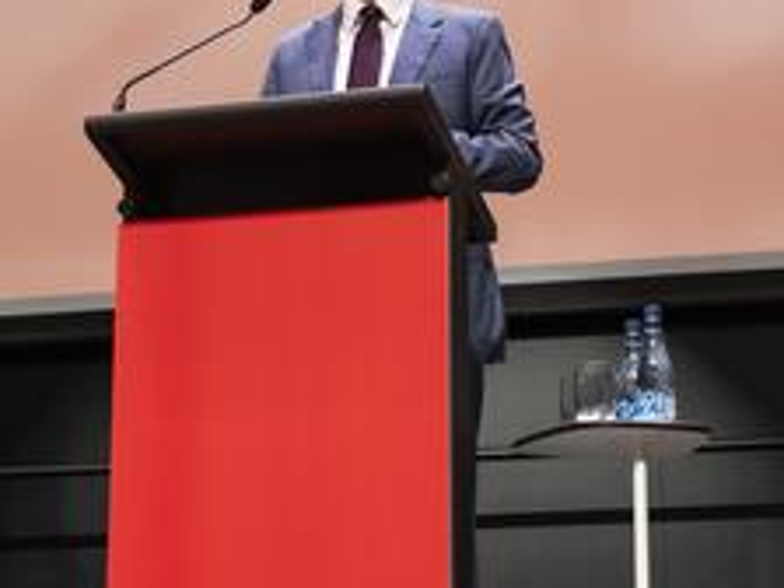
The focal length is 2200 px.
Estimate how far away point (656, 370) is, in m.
3.857
